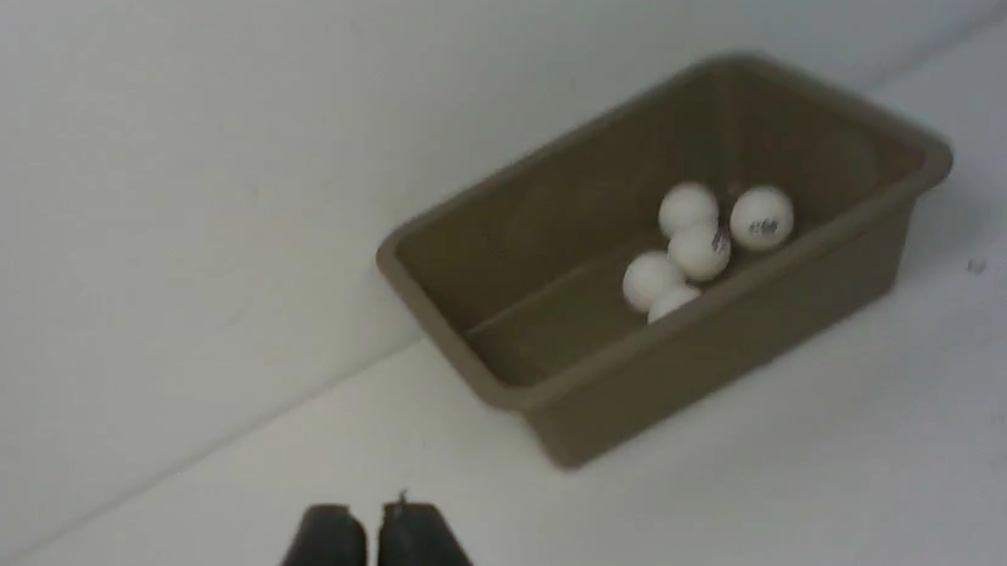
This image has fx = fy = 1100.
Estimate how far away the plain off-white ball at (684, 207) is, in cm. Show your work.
True size ≈ 4.1 cm
Opposite edges: (658, 218), (714, 195)
Apparent size = √((714 - 658)² + (218 - 195)²) = 61 px
Depth = focal length · true size / apparent size = 1100 · 4.1 / 61 = 73.9 cm
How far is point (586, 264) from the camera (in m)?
0.808
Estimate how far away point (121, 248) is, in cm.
71.8
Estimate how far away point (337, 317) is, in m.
0.797
